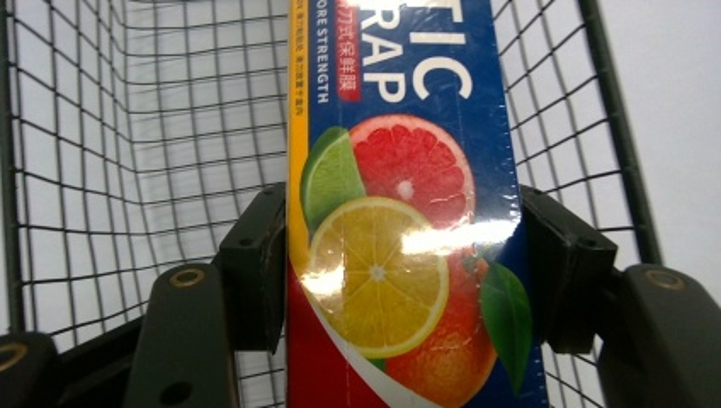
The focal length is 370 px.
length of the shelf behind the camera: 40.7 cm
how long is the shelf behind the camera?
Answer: 40.7 cm
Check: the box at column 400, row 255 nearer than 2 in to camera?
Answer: nope
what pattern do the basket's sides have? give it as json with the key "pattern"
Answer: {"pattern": "wire grid"}
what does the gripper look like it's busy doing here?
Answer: gripping a box of plastic wrap at a wire basket
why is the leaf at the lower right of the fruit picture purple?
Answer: it isn't purple, it's green
